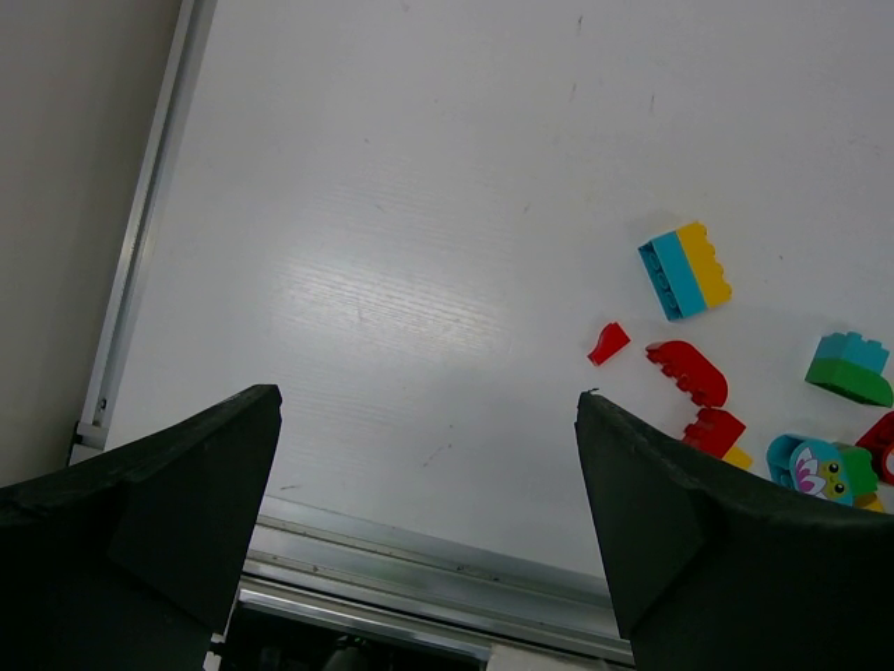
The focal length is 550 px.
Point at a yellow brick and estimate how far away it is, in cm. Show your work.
Location: (693, 236)
Endpoints: (689, 226), (721, 303)
Size in the image = sqrt((721 - 689)^2 + (303 - 226)^2) = 83 px
True size ≈ 6.2 cm
Depth = focal length * true size / size in the image = 550 * 6.2 / 83 = 41.1 cm
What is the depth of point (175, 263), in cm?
44.7
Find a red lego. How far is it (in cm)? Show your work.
Location: (680, 362)
Endpoints: (660, 343), (724, 401)
Size in the image = sqrt((724 - 660)^2 + (401 - 343)^2) = 86 px
True size ≈ 6.3 cm
Depth = focal length * true size / size in the image = 550 * 6.3 / 86 = 40.3 cm
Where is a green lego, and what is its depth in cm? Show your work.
Location: (840, 376)
Endpoints: (847, 398), (858, 366)
Size in the image = sqrt((858 - 847)^2 + (398 - 366)^2) = 34 px
True size ≈ 2.5 cm
Depth = focal length * true size / size in the image = 550 * 2.5 / 34 = 40.4 cm
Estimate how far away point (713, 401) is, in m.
0.40
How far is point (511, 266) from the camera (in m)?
0.44
